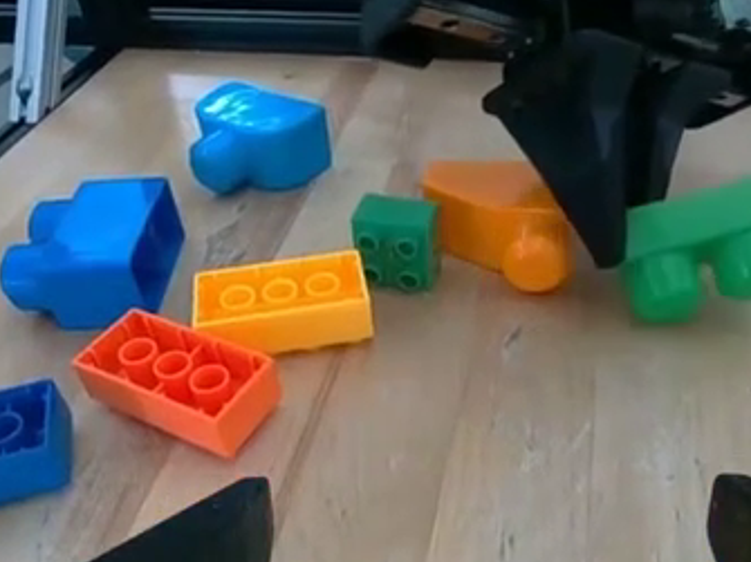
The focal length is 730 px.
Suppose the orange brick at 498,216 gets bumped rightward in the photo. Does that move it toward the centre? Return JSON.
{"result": "no"}

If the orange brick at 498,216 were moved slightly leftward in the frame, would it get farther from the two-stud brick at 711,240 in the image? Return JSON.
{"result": "yes"}

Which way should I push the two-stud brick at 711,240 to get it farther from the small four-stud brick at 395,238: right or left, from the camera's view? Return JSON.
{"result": "right"}

